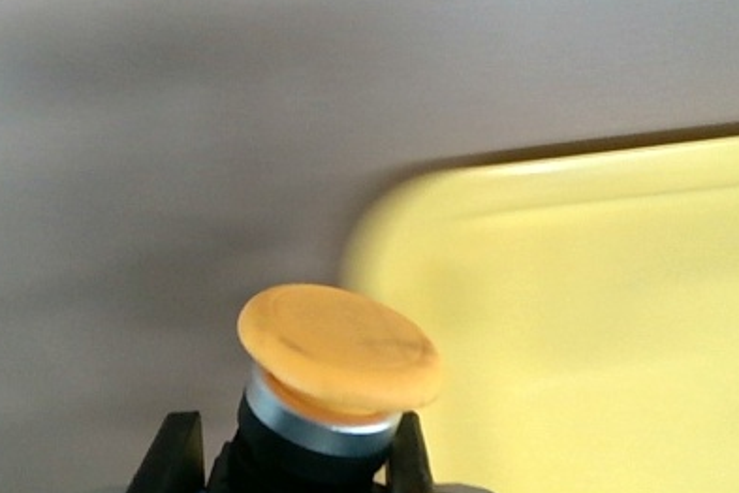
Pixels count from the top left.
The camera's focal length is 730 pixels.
Side to side, the width of the round yellow cap is about 38 millimetres.
In the depth comparison of the yellow tray and the round yellow cap, the closer one is the round yellow cap.
